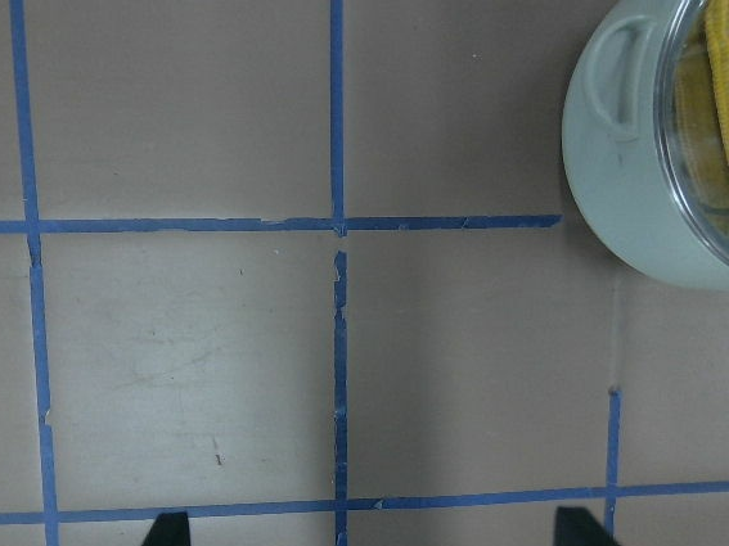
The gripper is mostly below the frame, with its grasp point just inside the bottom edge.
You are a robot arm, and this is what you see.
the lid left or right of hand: right
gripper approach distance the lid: 0.291 m
